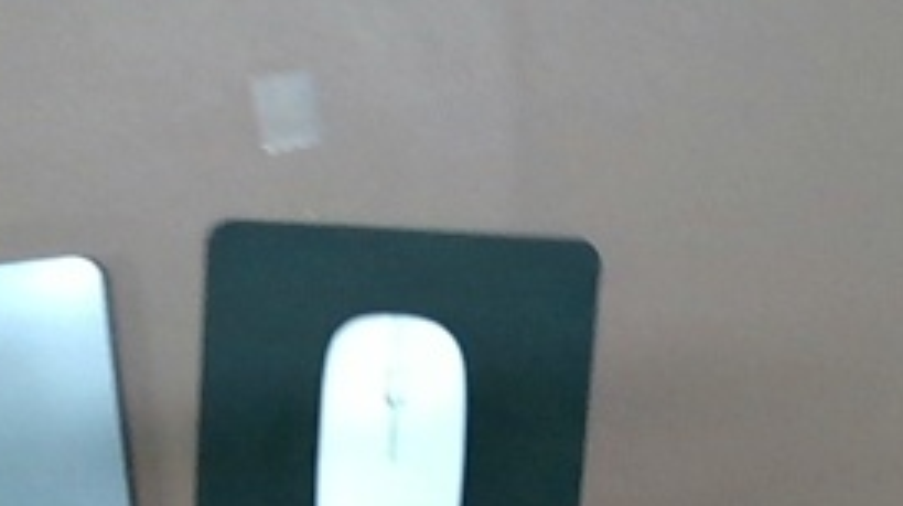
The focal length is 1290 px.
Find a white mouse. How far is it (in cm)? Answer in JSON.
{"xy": [391, 458], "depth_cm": 54.3}
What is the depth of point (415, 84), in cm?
52.5
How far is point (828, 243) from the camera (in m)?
0.533
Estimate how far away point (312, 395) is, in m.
0.540
